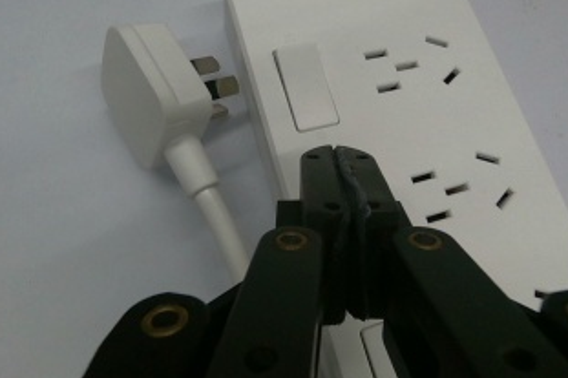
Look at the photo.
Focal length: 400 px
**How wide does the rocker switch at (305, 86) measure?**
13 millimetres.

**Judging from the image, how far is the rocker switch at (305, 86) from the strip at (430, 103)?
1: 87 millimetres
2: 41 millimetres**
2: 41 millimetres

